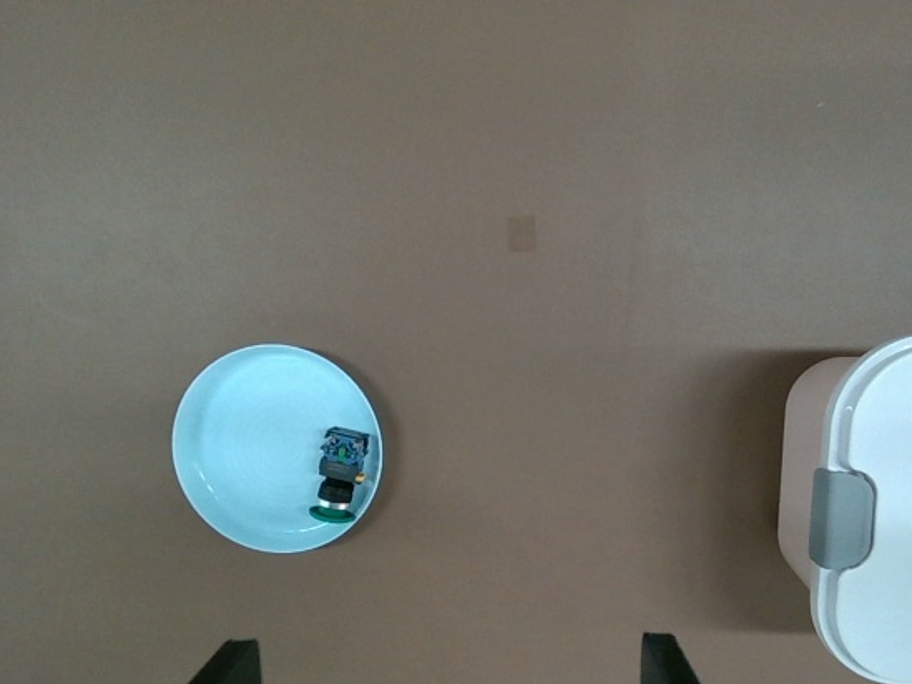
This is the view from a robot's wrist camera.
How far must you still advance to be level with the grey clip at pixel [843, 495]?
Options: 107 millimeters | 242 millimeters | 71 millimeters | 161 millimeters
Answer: 242 millimeters
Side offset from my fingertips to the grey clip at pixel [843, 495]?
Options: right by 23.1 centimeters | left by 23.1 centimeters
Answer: right by 23.1 centimeters
